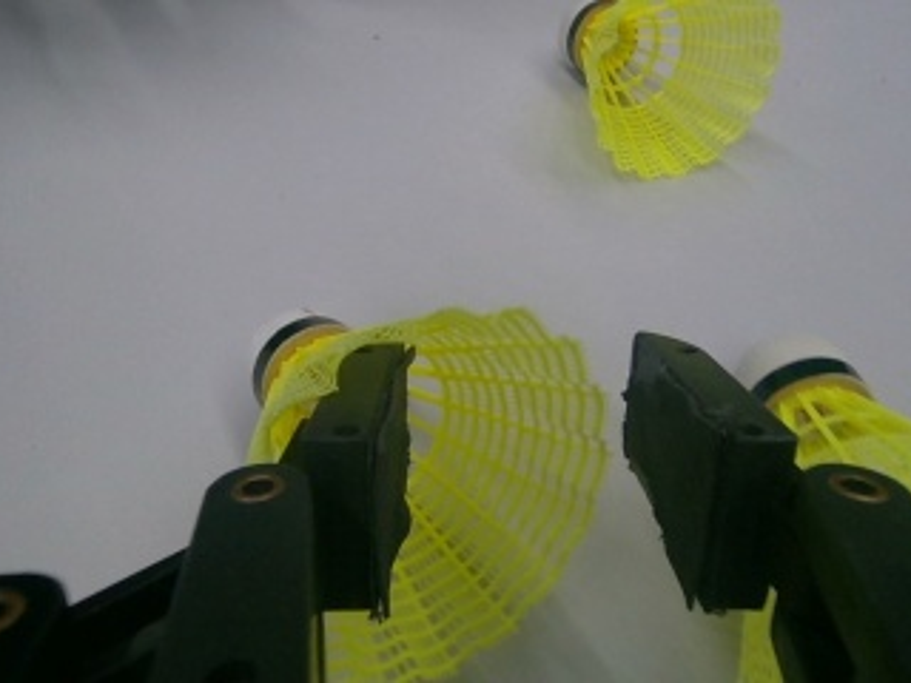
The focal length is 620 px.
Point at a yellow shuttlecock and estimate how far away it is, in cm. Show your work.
Location: (673, 58)
Endpoints: (590, 89), (767, 89)
Apparent size = 767 - 590 = 177 px
Real size: about 5.8 cm
Distance from the camera = focal length * real size / apparent size = 620 * 5.8 / 177 = 20.3 cm
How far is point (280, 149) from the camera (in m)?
0.213
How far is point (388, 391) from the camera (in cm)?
8.5
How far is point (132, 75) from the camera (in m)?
0.238
